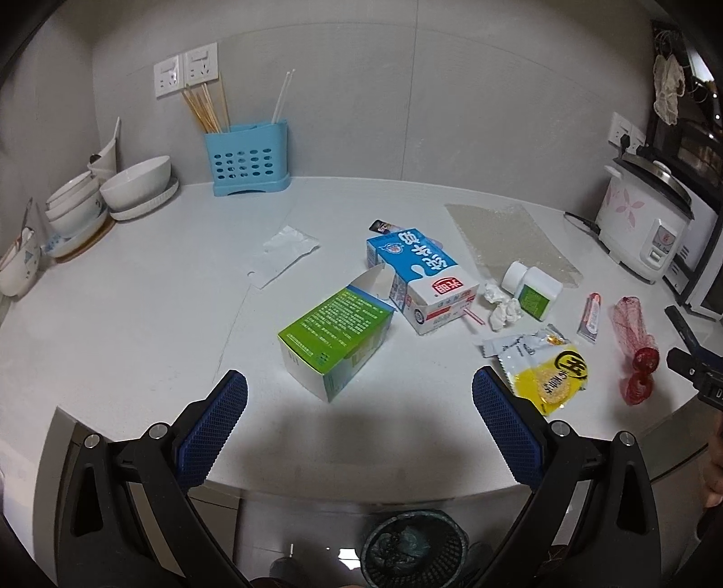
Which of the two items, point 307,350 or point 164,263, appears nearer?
point 307,350

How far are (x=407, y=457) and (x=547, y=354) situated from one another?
0.534ft

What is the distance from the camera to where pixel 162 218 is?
41.5cm

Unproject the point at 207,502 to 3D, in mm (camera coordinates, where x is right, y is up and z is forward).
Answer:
(-374, -506, 468)

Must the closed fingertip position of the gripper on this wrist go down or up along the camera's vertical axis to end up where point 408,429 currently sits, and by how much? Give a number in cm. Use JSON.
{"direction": "down", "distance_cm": 6.1}

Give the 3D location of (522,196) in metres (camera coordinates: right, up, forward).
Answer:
(0.381, 0.236, 0.538)

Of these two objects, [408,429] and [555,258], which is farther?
[555,258]

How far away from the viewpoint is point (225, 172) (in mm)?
443

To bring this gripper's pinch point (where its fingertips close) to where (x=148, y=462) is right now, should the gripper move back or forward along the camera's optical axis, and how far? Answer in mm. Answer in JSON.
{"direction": "back", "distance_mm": 83}

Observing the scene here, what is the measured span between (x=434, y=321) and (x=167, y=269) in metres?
0.334

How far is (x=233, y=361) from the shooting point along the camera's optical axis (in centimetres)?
21.7

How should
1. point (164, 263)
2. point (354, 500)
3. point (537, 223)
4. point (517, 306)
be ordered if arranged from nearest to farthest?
point (354, 500)
point (517, 306)
point (164, 263)
point (537, 223)

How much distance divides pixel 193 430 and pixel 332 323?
0.133 m

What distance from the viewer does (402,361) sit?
22.8 cm

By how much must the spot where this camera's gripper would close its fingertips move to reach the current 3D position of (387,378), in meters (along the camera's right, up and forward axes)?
(0.023, -0.030, 0.085)

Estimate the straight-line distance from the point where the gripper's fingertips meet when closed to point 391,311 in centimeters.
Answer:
7.8

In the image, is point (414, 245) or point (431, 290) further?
point (414, 245)

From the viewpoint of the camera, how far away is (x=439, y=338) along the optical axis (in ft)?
0.815

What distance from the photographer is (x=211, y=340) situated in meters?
0.231

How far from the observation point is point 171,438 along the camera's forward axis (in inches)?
2.36

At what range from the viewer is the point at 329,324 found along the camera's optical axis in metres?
0.191

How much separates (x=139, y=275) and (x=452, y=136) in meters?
0.594

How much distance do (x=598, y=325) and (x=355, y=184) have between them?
18.81 inches

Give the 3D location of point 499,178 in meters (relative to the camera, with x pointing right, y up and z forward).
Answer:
(0.311, 0.261, 0.518)

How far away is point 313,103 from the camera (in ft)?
1.409

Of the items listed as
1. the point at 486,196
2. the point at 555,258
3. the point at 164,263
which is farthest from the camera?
the point at 486,196

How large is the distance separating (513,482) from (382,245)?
0.813ft
